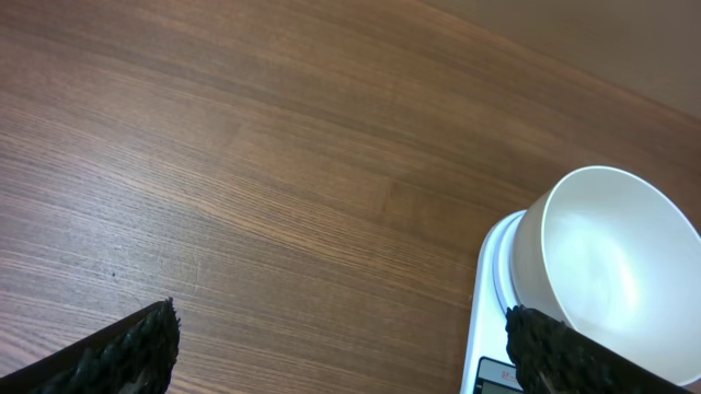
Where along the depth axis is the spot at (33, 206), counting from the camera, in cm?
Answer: Approx. 28.0 cm.
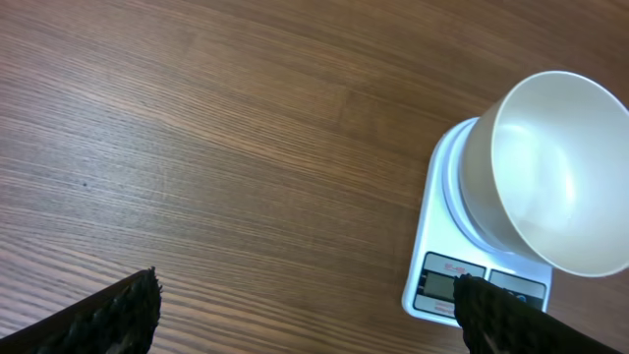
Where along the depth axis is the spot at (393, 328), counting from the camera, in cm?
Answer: Approx. 29.9 cm.
